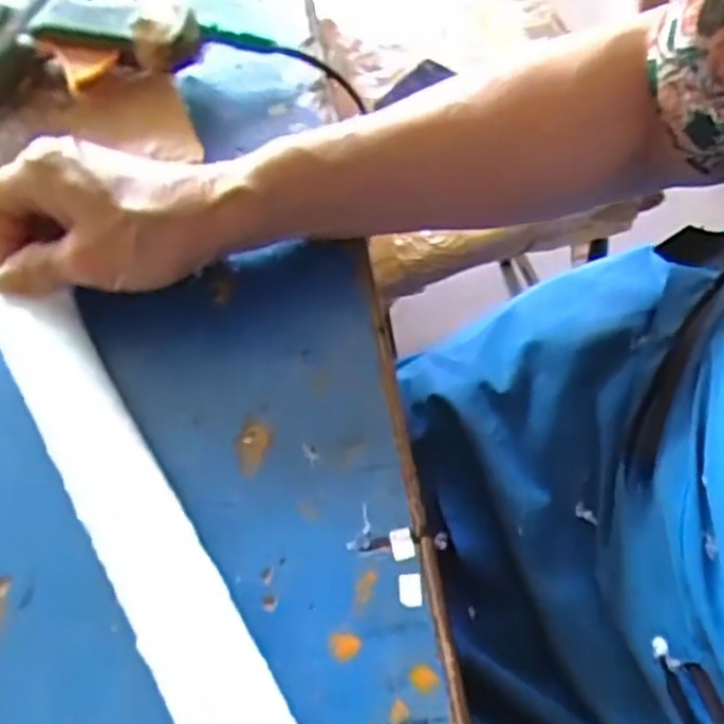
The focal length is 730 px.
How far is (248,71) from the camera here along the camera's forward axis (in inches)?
17.30

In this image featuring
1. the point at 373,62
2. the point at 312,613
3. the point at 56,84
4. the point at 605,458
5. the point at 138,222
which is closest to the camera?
the point at 312,613

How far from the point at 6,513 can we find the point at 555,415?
9.90 inches

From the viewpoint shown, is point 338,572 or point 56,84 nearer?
point 338,572

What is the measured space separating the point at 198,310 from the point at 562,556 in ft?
0.691

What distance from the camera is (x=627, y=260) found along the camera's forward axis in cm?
39.6

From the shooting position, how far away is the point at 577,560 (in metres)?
0.340

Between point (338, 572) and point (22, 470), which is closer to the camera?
point (338, 572)

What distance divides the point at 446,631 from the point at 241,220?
190mm

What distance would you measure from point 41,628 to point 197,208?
7.01 inches

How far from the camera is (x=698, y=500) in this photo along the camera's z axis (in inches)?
10.94

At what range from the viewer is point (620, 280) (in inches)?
15.30

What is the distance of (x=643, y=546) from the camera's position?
0.980 ft

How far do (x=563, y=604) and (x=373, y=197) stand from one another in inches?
8.22

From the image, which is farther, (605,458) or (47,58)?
(47,58)

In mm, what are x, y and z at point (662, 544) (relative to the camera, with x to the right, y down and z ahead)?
(126, 77, 291)

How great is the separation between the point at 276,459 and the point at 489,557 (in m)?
0.120

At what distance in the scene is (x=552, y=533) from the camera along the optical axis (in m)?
0.347

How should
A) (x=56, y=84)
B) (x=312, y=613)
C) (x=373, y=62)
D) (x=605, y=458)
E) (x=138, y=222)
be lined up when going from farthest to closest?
1. (x=373, y=62)
2. (x=56, y=84)
3. (x=605, y=458)
4. (x=138, y=222)
5. (x=312, y=613)

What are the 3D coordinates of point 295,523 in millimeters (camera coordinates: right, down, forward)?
(-27, 67, 302)

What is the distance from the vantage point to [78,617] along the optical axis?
0.294 m

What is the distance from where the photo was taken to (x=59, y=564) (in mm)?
304

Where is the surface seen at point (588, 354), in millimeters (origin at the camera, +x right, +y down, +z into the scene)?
(117, -4, 367)
